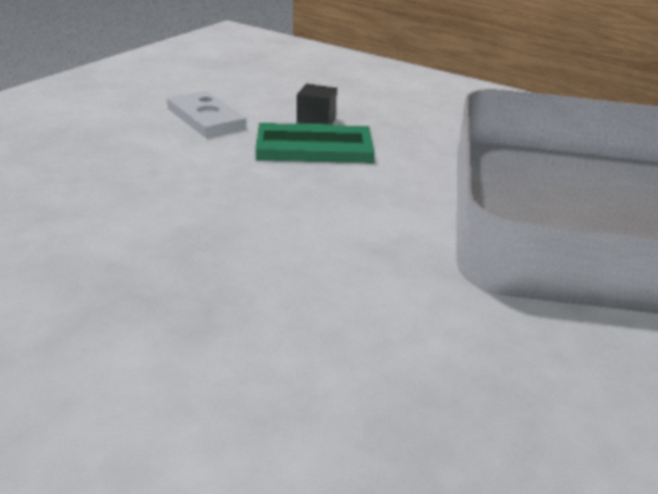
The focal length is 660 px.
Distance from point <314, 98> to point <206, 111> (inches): 5
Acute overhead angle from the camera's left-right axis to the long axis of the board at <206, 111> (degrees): 54
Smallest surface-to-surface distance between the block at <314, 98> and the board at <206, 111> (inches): 2
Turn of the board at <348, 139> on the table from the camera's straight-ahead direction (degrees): 87
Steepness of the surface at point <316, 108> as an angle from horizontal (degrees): 90
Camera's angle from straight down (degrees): 56
